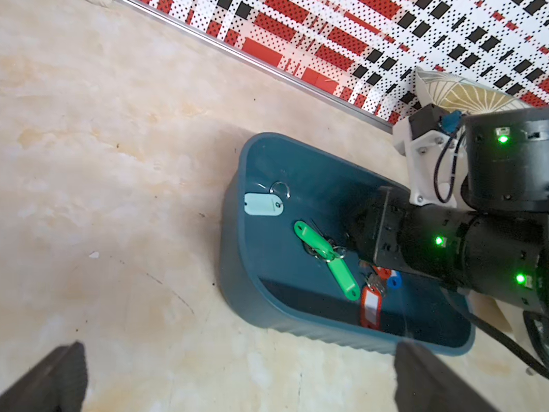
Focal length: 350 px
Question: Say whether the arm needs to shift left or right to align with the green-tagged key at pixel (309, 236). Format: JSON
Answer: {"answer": "right"}

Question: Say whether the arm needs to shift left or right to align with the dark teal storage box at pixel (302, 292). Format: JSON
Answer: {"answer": "right"}

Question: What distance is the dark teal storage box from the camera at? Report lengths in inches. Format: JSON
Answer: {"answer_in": 13.0}

